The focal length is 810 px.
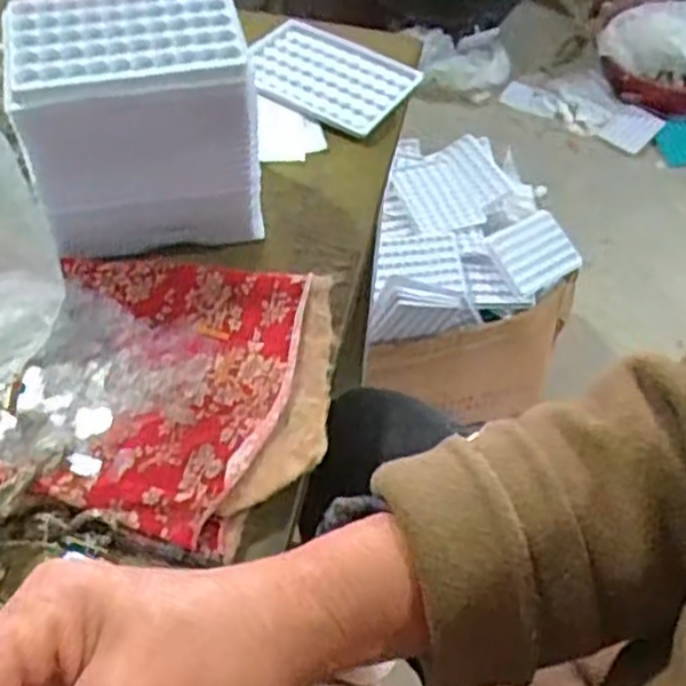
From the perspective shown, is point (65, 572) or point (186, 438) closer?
point (65, 572)

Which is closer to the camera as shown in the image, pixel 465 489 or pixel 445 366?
pixel 465 489

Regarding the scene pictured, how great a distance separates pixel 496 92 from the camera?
1865 millimetres

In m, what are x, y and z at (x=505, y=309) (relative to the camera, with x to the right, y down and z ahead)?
(0.211, -0.044, 1.045)

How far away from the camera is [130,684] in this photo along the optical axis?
23.6cm

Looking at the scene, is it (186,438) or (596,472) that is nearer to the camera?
(596,472)

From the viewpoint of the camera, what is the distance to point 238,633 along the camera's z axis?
0.252 metres

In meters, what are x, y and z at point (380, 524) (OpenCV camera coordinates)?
(0.013, 0.064, 0.290)

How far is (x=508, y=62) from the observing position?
6.207 ft

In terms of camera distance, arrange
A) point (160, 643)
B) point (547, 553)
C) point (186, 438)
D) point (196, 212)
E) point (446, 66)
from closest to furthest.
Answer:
1. point (160, 643)
2. point (547, 553)
3. point (186, 438)
4. point (196, 212)
5. point (446, 66)

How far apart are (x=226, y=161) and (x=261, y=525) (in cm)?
20.9

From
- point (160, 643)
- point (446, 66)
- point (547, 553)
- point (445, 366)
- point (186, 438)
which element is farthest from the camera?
point (446, 66)

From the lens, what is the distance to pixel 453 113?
1.916 meters

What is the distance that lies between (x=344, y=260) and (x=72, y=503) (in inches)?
8.90

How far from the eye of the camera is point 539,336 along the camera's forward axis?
1.125 m

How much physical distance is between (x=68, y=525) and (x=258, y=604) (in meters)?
0.173

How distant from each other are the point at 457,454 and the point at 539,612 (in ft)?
0.200

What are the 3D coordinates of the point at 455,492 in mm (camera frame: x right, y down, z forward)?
(40, 52, 286)

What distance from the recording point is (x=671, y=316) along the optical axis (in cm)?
153.9

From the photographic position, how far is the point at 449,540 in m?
0.277

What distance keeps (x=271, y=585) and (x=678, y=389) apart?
17.5 cm

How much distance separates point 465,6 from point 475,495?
1.841m

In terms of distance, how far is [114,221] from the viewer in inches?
19.51
